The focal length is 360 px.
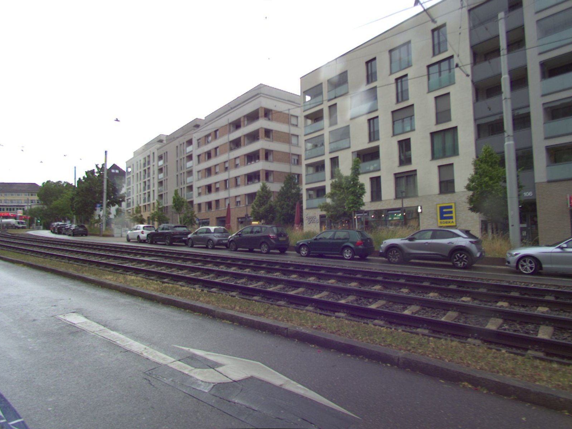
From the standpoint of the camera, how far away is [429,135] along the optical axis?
3088 centimetres

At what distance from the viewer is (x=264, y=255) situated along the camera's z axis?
65.0 feet

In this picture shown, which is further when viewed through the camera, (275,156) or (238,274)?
(275,156)

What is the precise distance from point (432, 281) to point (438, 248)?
17.2 feet

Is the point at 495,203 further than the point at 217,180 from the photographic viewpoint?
No

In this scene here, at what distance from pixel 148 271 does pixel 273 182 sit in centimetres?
3909

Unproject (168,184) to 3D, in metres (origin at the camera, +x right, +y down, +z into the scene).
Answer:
(-25.01, -6.24, 74.52)

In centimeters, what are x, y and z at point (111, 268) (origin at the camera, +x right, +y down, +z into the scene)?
(-578, 173, 1152)

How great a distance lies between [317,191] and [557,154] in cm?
2299

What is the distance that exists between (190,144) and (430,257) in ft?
202

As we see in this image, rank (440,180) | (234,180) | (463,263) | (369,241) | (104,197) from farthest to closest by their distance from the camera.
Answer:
(234,180)
(104,197)
(440,180)
(369,241)
(463,263)

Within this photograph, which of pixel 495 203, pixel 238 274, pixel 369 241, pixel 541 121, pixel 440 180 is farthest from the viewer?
pixel 440 180

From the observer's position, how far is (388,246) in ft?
51.5

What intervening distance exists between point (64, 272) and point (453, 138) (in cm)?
2908

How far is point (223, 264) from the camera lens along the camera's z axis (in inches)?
580

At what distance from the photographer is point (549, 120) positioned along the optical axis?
25.9 meters

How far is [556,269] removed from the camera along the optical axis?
40.1 ft

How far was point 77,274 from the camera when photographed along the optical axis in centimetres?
962

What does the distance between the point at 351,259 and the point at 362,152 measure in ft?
72.4

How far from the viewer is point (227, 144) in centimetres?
5611

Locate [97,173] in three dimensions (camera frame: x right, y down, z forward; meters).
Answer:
(-25.22, -5.36, 46.45)

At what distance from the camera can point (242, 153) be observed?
52.8m
